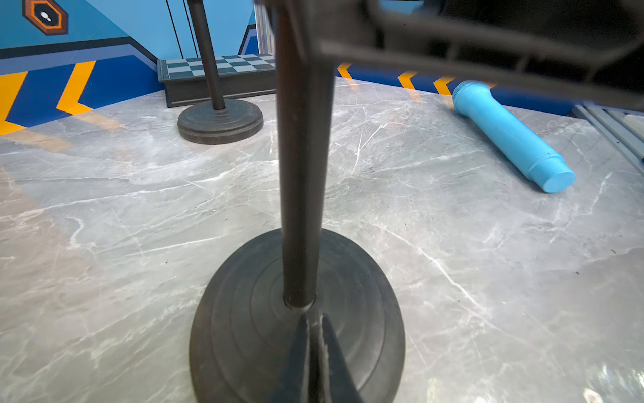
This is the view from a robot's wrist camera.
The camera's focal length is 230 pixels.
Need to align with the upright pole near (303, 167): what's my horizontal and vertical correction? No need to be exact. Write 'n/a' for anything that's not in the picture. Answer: Left by 0 cm, up by 7 cm.
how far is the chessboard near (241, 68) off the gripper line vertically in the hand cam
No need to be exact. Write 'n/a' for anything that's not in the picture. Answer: Up by 10 cm.
